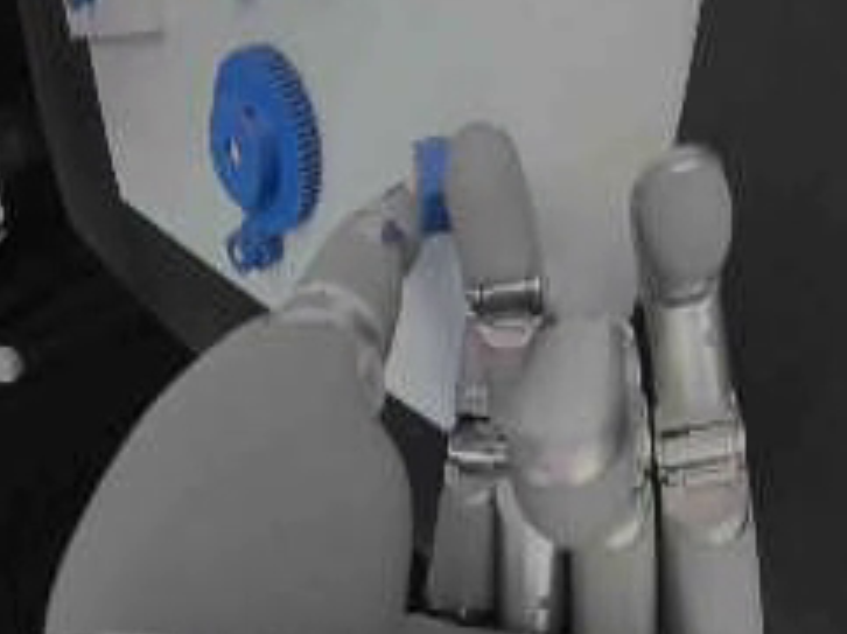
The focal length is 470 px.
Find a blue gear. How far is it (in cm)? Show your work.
Location: (267, 152)
Opposite edges: (250, 46), (280, 254)
Apparent span = sqrt((280 - 250)**2 + (254 - 46)**2) = 210 px
Actual span ~ 7.5 cm
Distance from the camera = focal length * actual span / apparent span = 470 * 7.5 / 210 = 16.8 cm
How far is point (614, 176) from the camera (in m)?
0.107
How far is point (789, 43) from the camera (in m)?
0.071
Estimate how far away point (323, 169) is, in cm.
16.9
